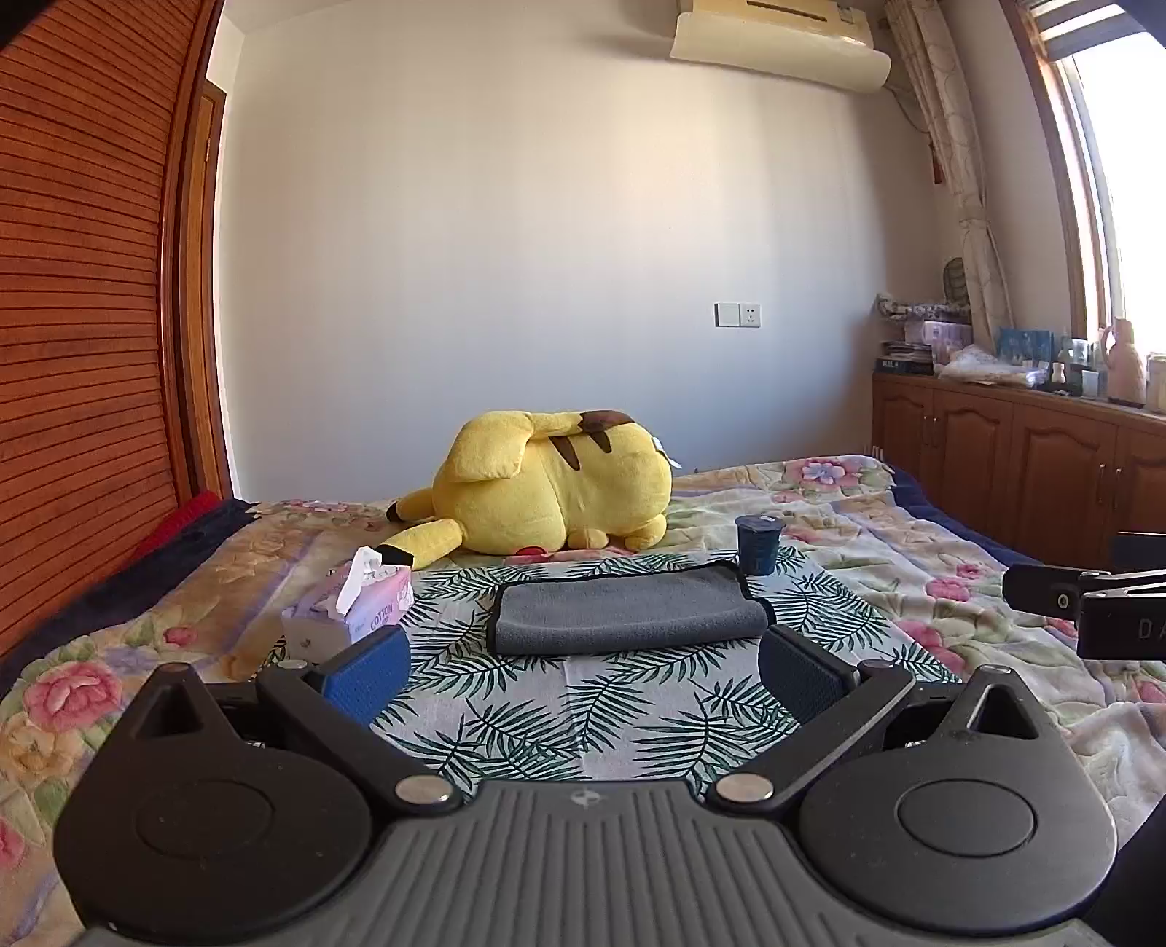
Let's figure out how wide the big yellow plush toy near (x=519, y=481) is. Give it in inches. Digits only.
8.4
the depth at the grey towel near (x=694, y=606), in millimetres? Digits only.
587
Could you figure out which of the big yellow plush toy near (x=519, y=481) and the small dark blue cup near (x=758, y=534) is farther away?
big yellow plush toy
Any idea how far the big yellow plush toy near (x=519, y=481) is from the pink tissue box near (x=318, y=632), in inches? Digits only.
16.1
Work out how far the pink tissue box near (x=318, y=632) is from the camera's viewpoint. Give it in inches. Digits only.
18.7
